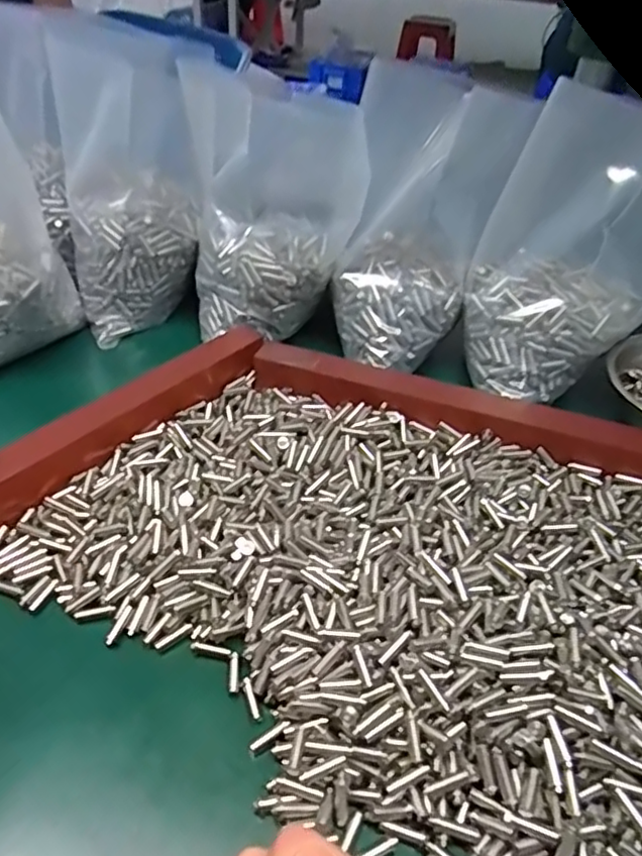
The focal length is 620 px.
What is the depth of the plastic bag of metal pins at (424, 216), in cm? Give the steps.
Edges: (458, 75), (361, 363)
Physical span ≈ 23.2 cm
Span in the image = √((458 − 361)² + (363 − 75)²) = 304 px
Distance = focal length × physical span / span in the image = 620 × 23.2 / 304 = 47.3 cm
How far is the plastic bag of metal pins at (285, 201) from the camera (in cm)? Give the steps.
Edges: (188, 60), (209, 340)
Physical span ≈ 22.7 cm
Span in the image = √((209 − 188)² + (340 − 60)²) = 281 px
Distance = focal length × physical span / span in the image = 620 × 22.7 / 281 = 50.1 cm
